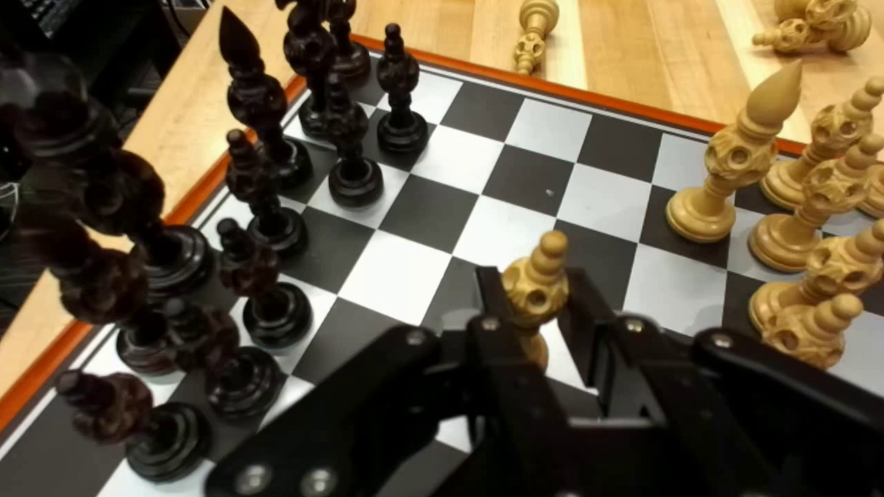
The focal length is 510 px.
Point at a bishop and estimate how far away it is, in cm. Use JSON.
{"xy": [722, 166], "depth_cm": 20.5}
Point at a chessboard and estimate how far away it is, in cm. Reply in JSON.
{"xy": [428, 272], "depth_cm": 23.4}
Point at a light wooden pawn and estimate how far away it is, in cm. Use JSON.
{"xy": [536, 293], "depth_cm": 15.6}
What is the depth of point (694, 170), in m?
0.265
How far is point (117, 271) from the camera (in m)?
0.168
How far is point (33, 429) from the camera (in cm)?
19.5
